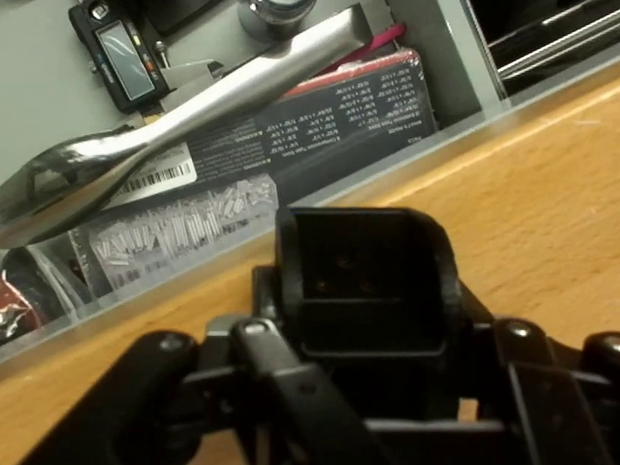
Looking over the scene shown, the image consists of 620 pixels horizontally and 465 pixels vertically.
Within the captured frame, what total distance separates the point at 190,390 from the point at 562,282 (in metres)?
0.140

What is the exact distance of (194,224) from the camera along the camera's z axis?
11.40 inches

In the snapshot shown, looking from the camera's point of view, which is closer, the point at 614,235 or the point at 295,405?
the point at 295,405

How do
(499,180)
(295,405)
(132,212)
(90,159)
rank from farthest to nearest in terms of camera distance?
1. (132,212)
2. (90,159)
3. (499,180)
4. (295,405)

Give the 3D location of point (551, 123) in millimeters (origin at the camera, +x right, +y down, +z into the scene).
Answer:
(78, -36, 190)

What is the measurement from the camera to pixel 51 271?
0.266 m

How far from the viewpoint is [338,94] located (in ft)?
0.963

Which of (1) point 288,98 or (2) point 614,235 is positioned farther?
(1) point 288,98

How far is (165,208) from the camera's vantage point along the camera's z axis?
0.936 feet

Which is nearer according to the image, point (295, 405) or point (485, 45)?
point (295, 405)

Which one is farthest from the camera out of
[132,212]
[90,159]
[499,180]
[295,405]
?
[132,212]

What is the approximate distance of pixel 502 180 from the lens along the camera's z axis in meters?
0.188

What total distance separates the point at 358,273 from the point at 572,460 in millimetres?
84

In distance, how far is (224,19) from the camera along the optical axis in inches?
12.10

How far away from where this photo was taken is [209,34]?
30.7 cm

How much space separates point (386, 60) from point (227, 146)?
95 mm

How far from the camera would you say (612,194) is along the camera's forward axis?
0.196 m

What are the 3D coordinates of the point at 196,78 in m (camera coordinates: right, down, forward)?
(-0.063, -0.085, 0.299)

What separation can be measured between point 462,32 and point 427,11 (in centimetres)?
2.2

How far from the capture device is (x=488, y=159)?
18.7cm

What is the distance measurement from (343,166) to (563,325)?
138mm

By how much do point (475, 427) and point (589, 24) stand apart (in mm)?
350

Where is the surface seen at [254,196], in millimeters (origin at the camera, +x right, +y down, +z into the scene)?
(-30, -19, 293)
